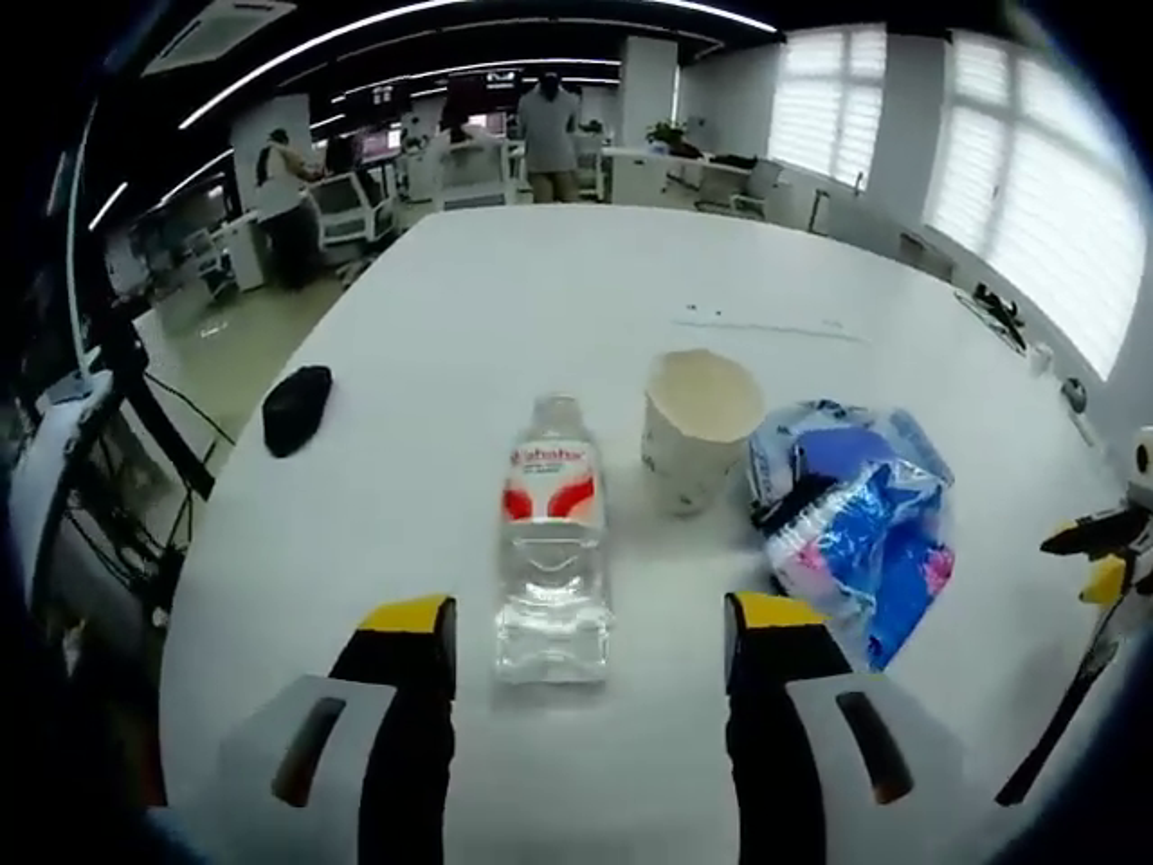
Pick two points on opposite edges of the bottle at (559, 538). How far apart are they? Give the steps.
Real size ≈ 4.6 cm
Endpoints: (502, 537), (604, 540)
Size in pixels = √((604 - 502)² + (540 - 537)²) = 102 px
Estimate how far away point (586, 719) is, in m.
0.15
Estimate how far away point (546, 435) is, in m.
0.21
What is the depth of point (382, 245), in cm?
221.2
